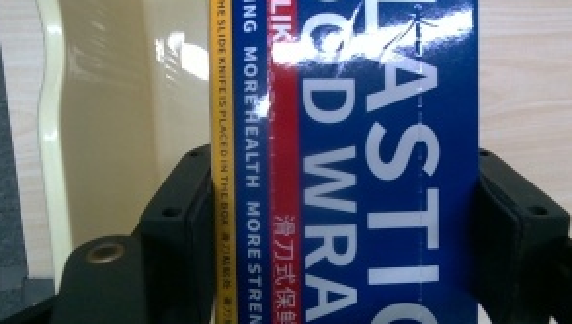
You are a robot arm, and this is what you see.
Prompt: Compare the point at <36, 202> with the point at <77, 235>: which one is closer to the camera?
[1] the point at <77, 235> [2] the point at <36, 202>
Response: [1] the point at <77, 235>

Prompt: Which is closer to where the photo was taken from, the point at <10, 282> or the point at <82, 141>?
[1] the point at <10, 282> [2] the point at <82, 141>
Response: [2] the point at <82, 141>

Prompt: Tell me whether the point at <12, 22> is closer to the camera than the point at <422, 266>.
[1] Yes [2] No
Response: [2] No

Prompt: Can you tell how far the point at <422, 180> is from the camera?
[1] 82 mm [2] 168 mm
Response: [1] 82 mm

